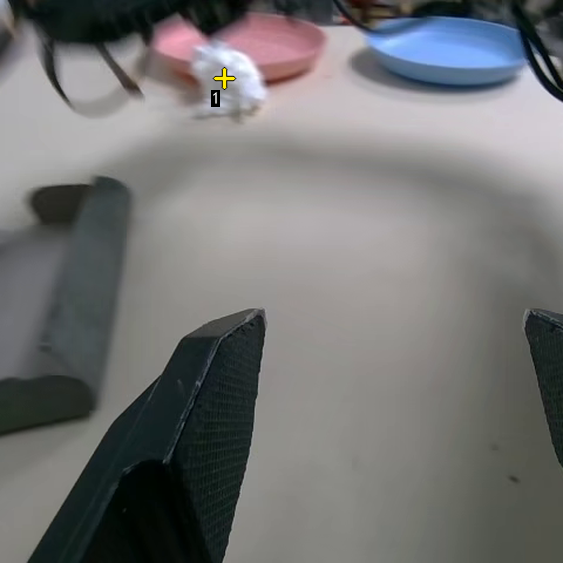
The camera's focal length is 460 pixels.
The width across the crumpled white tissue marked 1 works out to 6.1 centimeters.
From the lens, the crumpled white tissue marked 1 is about 40.1 centimeters away.
